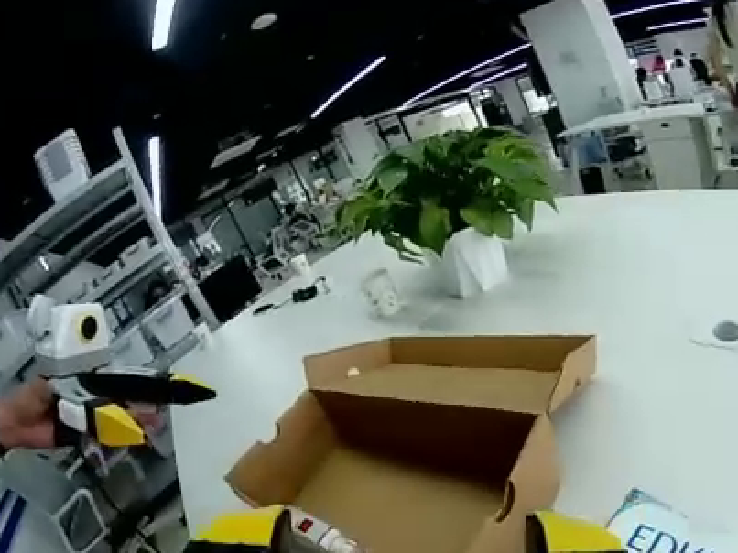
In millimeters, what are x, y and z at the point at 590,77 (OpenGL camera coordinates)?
(2735, 2727, -3955)

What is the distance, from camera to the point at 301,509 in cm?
37.4

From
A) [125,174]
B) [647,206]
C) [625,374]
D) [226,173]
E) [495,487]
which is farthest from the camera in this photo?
[226,173]

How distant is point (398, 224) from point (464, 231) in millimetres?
114

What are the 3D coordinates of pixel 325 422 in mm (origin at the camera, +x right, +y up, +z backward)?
(-56, -177, -448)

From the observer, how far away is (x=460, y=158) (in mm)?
601

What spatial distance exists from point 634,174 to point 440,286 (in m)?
3.98

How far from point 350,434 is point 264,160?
6.14m

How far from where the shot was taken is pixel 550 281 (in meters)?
0.61

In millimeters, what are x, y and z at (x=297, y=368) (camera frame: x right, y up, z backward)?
(-146, -184, -758)

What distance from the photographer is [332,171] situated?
6243mm

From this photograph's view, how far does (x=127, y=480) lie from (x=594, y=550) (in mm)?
2370

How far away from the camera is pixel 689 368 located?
28.7cm

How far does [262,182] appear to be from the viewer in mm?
6019

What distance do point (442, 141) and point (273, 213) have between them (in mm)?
5811

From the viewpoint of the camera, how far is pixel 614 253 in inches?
23.23

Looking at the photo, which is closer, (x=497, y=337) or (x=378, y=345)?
(x=497, y=337)

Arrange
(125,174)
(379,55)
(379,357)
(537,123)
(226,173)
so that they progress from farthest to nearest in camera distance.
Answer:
(226,173)
(537,123)
(379,55)
(125,174)
(379,357)

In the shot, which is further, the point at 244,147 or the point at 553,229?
the point at 244,147

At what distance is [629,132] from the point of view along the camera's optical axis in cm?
338.1

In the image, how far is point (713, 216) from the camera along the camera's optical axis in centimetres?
52.6

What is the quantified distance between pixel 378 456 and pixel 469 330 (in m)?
0.26

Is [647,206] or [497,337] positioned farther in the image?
[647,206]
